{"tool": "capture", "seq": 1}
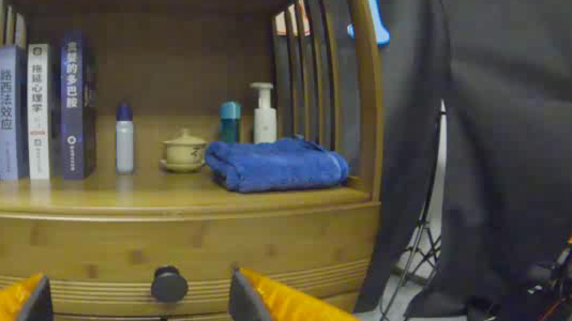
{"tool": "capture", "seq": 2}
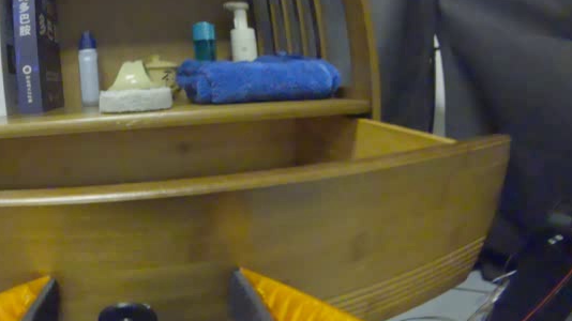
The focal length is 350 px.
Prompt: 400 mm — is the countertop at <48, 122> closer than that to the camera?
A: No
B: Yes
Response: B

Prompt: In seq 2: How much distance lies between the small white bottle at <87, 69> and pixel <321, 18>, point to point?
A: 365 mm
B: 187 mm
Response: A

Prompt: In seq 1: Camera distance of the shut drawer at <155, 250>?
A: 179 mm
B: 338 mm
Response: B

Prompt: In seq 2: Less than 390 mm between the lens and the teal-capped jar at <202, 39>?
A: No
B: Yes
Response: A

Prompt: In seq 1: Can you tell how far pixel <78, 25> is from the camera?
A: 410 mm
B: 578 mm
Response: B

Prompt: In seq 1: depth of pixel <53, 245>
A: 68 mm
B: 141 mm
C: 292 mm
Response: C

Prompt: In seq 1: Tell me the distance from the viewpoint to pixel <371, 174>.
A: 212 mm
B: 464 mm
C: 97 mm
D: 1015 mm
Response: B

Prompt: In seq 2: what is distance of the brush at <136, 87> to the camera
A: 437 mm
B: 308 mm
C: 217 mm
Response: B

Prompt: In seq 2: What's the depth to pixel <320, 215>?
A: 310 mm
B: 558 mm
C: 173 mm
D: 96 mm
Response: C

